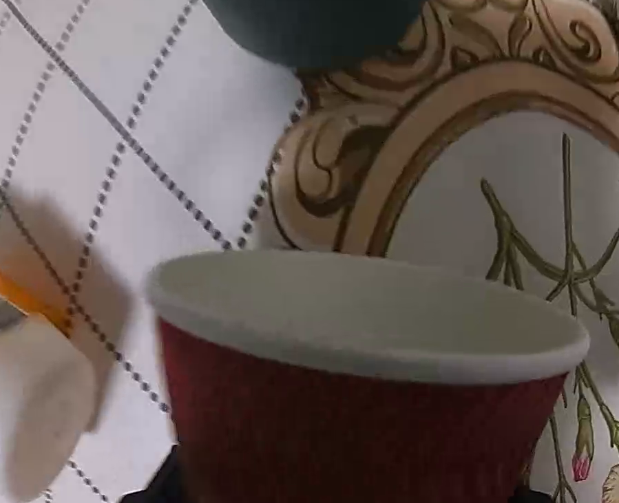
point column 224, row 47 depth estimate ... 208 millimeters
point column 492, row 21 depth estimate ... 180 millimeters
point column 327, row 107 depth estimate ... 194 millimeters
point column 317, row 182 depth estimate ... 194 millimeters
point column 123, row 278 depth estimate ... 218 millimeters
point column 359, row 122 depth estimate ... 192 millimeters
